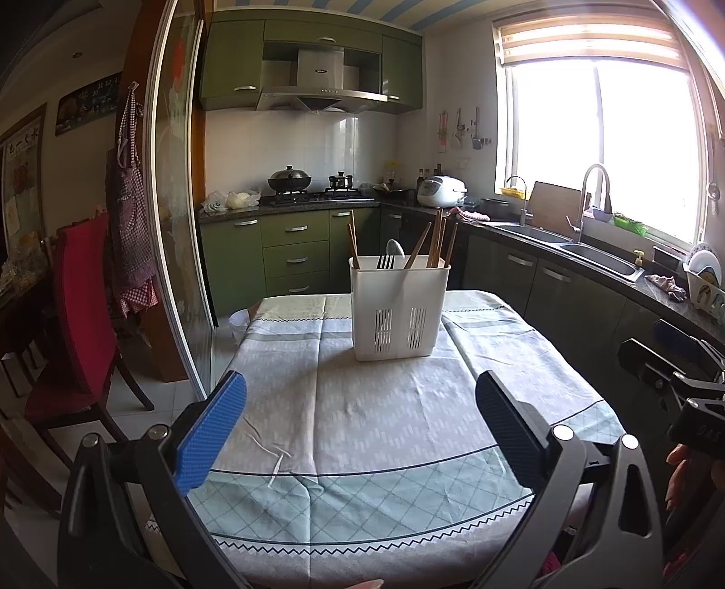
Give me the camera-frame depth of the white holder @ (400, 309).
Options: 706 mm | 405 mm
405 mm
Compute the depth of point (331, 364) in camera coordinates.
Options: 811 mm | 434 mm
434 mm
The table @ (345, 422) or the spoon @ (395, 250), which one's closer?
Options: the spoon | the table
the table
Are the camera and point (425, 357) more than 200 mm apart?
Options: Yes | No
Yes
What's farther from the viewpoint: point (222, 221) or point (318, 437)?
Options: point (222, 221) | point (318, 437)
point (222, 221)
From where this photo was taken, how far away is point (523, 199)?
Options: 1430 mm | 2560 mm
1430 mm
